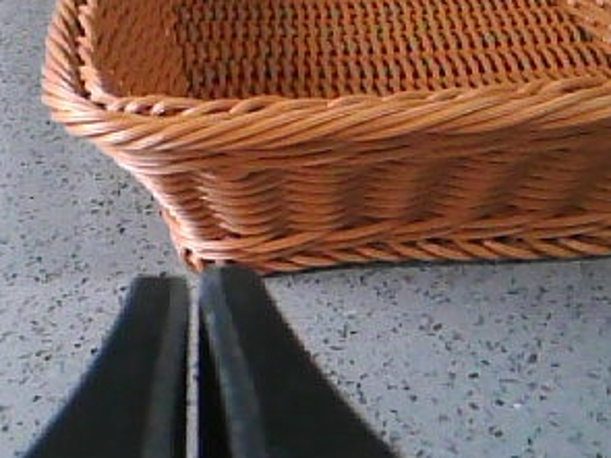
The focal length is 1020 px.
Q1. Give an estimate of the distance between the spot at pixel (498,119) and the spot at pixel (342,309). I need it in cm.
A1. 7.7 cm

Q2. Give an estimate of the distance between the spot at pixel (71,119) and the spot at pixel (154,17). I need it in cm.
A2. 16.4 cm

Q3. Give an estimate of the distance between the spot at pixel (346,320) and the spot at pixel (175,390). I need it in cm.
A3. 21.4 cm

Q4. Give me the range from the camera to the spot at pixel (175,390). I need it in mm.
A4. 89 mm

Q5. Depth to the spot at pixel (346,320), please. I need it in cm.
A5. 30.1 cm

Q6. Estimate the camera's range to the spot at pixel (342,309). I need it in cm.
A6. 30.5 cm

